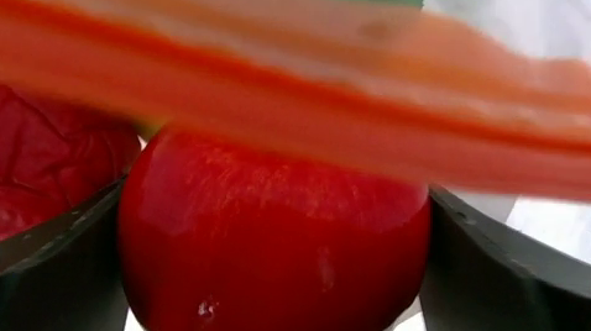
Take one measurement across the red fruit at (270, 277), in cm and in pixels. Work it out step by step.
Actual size: about 6.3 cm
Edge pixels: (119, 242), (403, 309)
Size in pixels = sqrt((403 - 119)^2 + (309 - 242)^2) = 292 px
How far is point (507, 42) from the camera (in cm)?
20.6
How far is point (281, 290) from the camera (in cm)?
9.0
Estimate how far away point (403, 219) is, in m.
0.104
